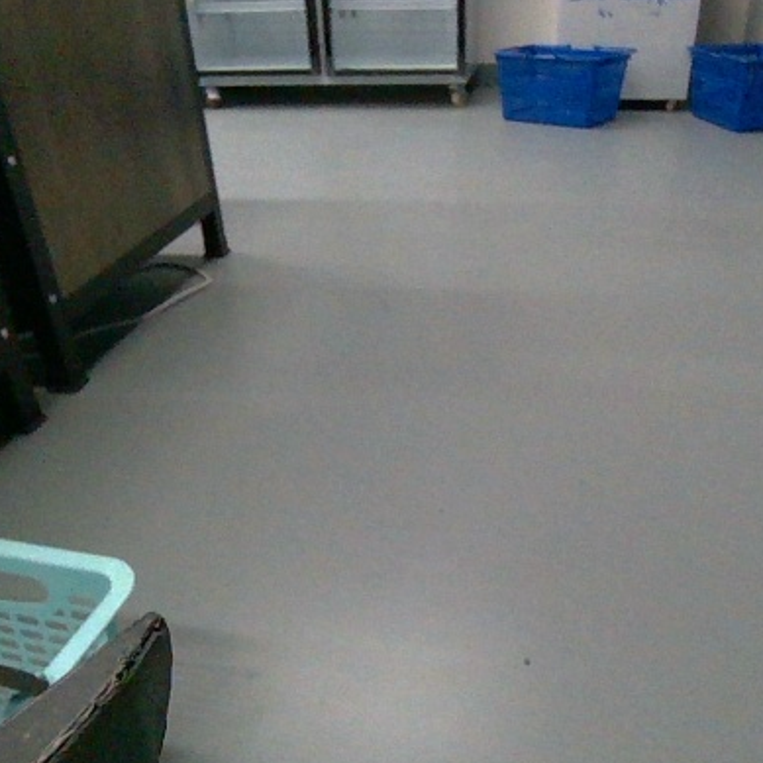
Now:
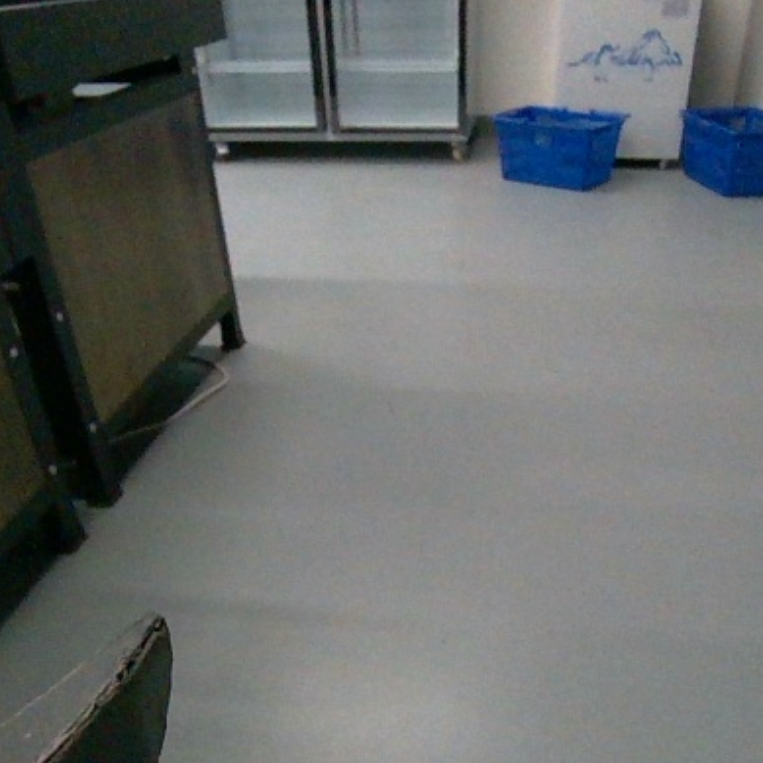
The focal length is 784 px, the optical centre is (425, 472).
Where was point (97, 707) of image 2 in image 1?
on the gripper
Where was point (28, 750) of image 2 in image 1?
on the gripper
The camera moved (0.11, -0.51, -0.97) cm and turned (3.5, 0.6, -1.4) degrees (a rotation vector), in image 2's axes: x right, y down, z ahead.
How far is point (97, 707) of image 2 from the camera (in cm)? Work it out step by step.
Match in image 1: it moves with the camera, so can't triangulate
Depth by eye ≈ 7.9 cm
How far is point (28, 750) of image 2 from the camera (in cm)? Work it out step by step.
Match in image 1: it moves with the camera, so can't triangulate
Depth by eye ≈ 7.2 cm
